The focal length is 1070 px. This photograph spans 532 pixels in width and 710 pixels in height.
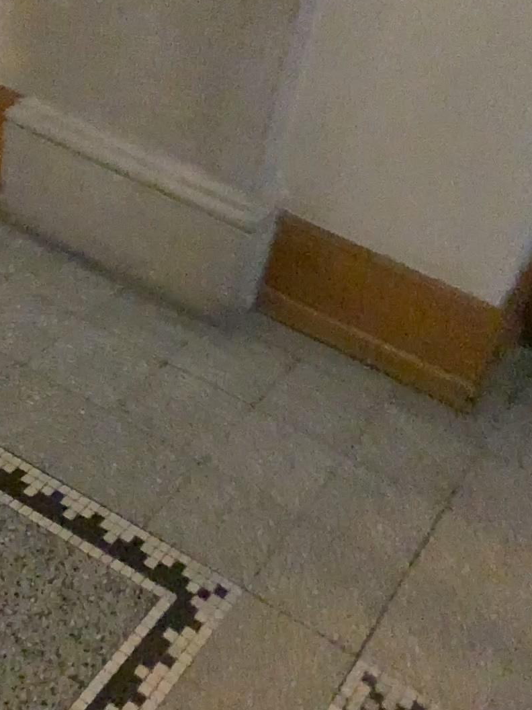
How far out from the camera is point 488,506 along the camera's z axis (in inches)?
78.2

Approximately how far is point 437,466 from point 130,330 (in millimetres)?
666

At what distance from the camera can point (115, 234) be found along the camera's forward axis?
7.31 feet

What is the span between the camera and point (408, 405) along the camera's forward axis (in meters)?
2.17

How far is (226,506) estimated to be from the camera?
1834 mm

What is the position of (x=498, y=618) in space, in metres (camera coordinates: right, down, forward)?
(0.38, 0.43, 1.78)

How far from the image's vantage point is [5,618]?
5.11ft

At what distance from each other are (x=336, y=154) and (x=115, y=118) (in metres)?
0.45

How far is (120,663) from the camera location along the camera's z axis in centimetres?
154

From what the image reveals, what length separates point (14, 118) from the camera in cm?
225

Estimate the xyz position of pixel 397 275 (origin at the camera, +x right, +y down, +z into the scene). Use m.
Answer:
(0.26, -0.16, 2.14)

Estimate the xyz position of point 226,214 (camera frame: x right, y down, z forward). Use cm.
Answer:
(-8, -28, 211)

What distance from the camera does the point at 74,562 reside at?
65.6 inches

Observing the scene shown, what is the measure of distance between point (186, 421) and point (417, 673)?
0.63m

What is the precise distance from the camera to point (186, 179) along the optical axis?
2100 mm
